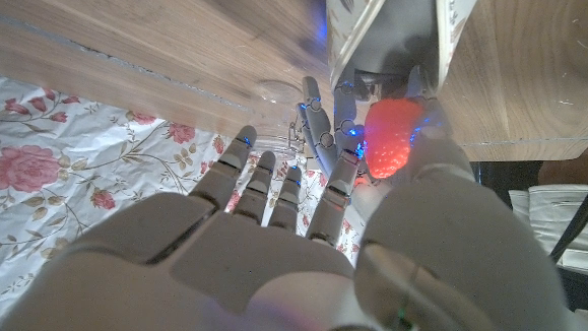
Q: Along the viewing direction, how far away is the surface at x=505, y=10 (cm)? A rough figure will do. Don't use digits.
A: sixteen centimetres
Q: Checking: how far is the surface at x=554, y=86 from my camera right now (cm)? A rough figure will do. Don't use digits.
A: twenty-three centimetres
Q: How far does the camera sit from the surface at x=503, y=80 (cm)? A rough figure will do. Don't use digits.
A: twenty-four centimetres
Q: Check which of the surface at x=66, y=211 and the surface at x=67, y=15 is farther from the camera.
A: the surface at x=66, y=211
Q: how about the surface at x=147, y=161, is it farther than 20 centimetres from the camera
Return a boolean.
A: true
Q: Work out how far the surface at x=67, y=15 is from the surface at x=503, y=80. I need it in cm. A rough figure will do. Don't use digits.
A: forty-four centimetres
